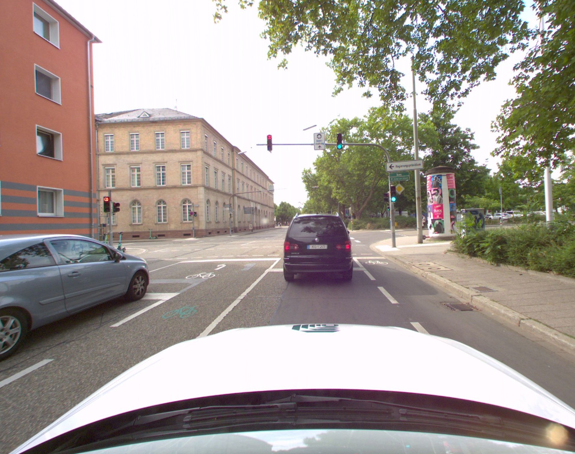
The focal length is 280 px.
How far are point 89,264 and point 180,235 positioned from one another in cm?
3025

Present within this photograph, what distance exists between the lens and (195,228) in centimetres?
3382

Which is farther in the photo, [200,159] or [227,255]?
[200,159]

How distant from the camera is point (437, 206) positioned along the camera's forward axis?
15.4 m

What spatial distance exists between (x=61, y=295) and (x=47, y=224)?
41.2 ft

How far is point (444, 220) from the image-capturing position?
15134 millimetres

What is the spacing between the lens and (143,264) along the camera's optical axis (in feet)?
20.4

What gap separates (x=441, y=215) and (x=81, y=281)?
15.9 meters

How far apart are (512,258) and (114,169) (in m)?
38.5

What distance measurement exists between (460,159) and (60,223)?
37.2 m

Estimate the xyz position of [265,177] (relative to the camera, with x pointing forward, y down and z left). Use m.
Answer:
(73.36, -12.58, 5.32)

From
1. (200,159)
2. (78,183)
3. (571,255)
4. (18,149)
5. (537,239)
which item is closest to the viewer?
(571,255)

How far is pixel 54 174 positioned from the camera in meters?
14.6

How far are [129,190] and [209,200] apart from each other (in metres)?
8.80

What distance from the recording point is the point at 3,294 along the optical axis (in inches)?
144

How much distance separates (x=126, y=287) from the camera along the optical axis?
569cm

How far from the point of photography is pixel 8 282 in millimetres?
3686

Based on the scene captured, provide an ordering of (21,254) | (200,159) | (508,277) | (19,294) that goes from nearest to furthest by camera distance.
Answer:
1. (19,294)
2. (21,254)
3. (508,277)
4. (200,159)

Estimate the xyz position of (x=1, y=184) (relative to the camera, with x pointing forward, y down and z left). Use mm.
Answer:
(12344, -1699, 11318)

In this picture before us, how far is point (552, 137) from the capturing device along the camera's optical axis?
7.40 metres

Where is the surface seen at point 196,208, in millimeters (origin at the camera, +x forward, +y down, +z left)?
(33729, -2193, 10287)

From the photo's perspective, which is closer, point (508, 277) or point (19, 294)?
point (19, 294)

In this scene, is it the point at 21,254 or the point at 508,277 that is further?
the point at 508,277
